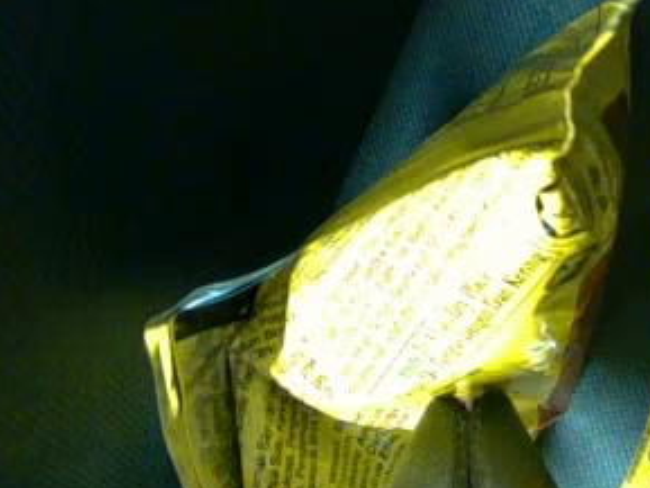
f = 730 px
Find which of pixel (518, 455) and pixel (356, 50) lies farther from the camera. pixel (356, 50)
nearer the camera? pixel (360, 405) or pixel (160, 439) pixel (360, 405)
Next, the distance between pixel (518, 455) and pixel (372, 34). I need it in centimetres. A rough figure will do. around 6 cm
Camera-to-pixel (372, 34) range in centimetres? A rough figure will do. around 10 cm
How far is it from pixel (360, 405) over to pixel (16, 345) in centimetres? A rough figure will do. around 4 cm
Is the camera more than 11 cm away from pixel (226, 41)? no
In this picture, how far from the camera is pixel (16, 345) in centimetres? A rough figure will do. around 8 cm
Estimate how far pixel (160, 439) lies from pixel (226, 41) in the physical scene. I need it in centimetres. A rough figure will do. around 6 cm
